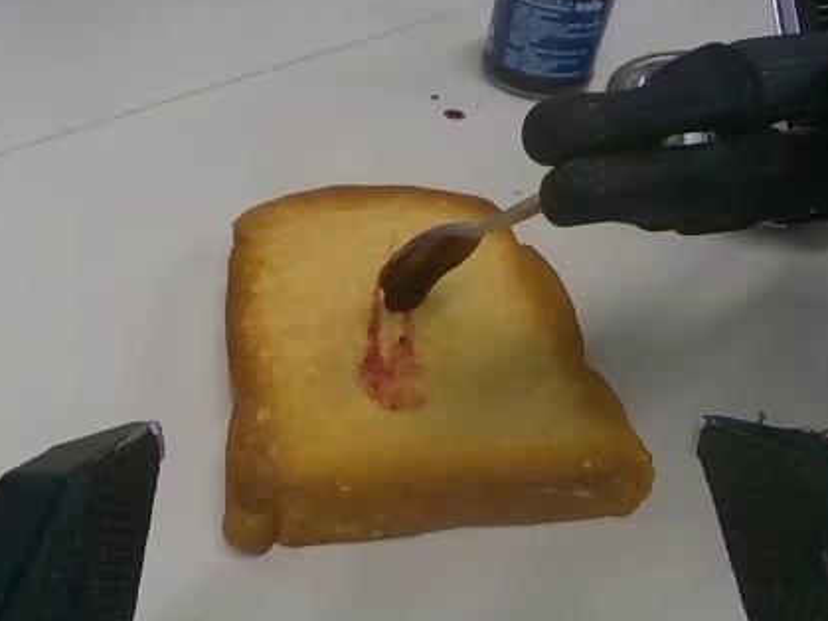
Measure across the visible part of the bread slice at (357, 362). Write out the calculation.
Real span ~ 10.6 cm
Edge pixels: (230, 376), (582, 340)
Span in the image = sqrt((582 - 230)**2 + (376 - 340)**2) = 354 px
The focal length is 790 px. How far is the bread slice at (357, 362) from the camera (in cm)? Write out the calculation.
Depth = focal length * real span / span in the image = 790 * 10.6 / 354 = 23.7 cm
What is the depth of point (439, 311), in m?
0.245
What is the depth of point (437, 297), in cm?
24.9
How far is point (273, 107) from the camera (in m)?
0.351
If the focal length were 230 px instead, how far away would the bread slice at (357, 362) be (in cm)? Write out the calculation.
Depth = focal length * real span / span in the image = 230 * 10.6 / 354 = 6.9 cm
